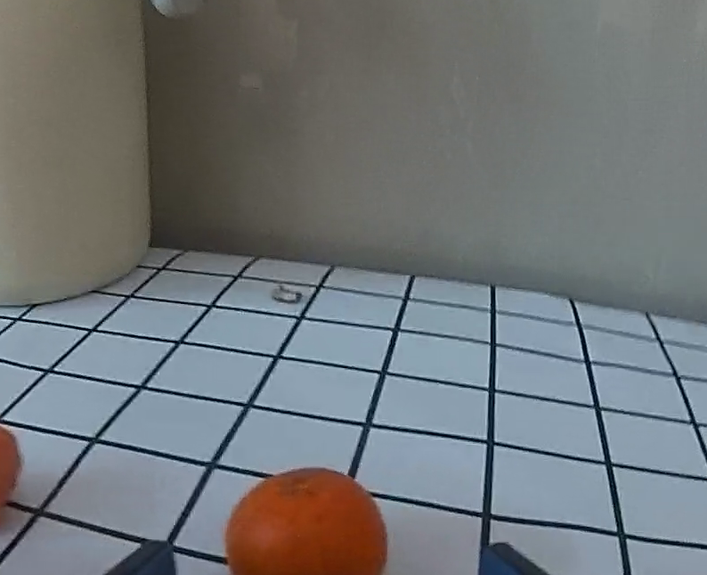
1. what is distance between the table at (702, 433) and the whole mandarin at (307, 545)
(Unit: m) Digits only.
0.202
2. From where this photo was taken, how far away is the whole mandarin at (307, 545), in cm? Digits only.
14.7
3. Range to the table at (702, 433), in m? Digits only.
0.262
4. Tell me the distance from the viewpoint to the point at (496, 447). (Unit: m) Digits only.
0.245
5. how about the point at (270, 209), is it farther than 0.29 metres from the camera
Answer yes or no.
Yes.
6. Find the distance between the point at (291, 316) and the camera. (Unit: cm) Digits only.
33.6
